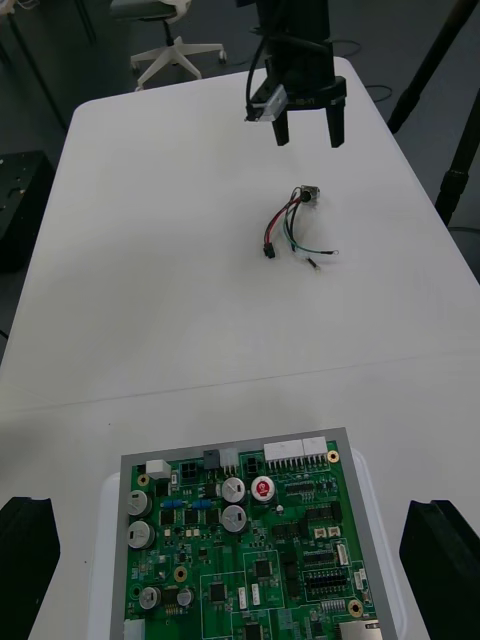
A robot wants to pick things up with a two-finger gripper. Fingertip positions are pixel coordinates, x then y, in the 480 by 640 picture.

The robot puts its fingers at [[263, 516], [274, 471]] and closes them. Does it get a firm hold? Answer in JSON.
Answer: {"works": true}

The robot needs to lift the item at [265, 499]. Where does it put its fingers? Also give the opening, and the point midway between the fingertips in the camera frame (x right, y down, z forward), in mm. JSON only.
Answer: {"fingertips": [[258, 463], [269, 521]], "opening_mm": 43, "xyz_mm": [23, 134, 307]}

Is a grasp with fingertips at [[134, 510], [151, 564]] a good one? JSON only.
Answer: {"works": false, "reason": "blocked"}

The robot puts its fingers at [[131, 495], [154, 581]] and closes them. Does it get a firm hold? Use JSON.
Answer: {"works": false, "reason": "blocked"}

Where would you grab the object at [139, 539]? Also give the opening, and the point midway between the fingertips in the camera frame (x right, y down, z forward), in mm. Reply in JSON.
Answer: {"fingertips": [[118, 535], [167, 537]], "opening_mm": 40, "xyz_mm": [-71, 167, 301]}

